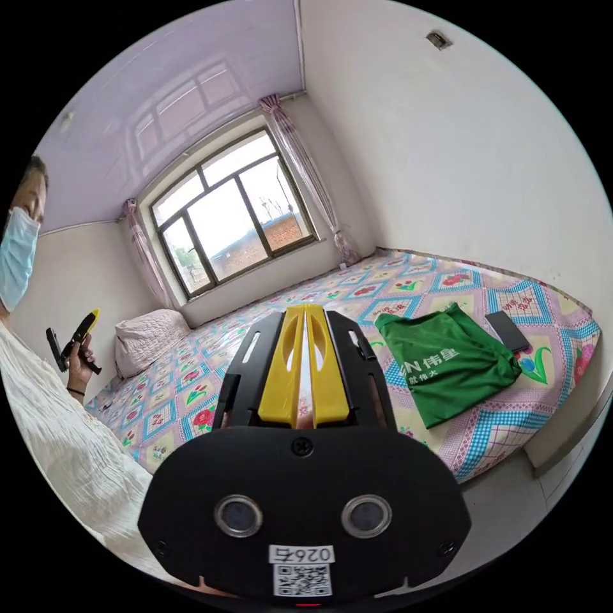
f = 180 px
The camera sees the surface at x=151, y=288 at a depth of 2269 mm.
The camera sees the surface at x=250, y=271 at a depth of 2405 mm.
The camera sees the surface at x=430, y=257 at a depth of 1210 mm.
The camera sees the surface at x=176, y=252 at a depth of 2514 mm.
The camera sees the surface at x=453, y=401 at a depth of 325 mm.
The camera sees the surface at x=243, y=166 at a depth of 2077 mm.
